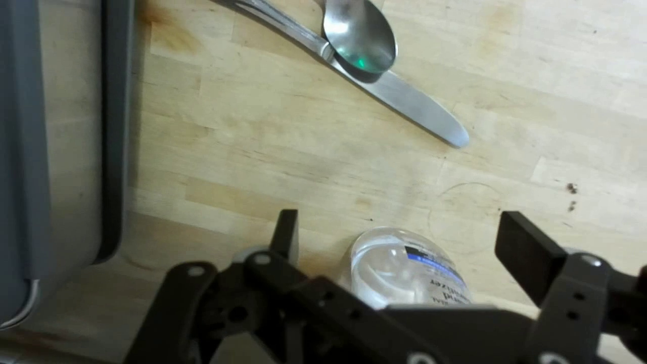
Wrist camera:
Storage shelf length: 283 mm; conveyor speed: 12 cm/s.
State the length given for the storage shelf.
283 mm
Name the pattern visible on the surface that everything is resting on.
Light wood grain
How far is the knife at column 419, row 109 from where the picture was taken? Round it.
29 cm.
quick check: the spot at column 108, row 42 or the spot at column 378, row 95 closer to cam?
The spot at column 108, row 42.
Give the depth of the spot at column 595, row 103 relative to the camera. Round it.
29 cm.
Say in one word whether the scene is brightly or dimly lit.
Brightly
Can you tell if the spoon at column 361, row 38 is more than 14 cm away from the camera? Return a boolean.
True
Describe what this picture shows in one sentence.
A black gripper is over a wooden surface with a metal knife and spoon, a clear labelled container and a dark grey object at the left edge.
